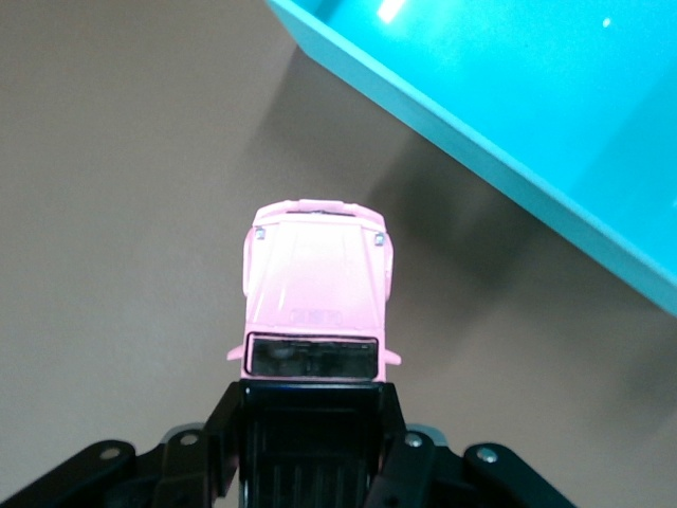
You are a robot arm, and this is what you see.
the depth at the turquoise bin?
9.6 inches

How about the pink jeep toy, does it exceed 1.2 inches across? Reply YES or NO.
YES

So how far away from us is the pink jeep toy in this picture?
5.2 inches

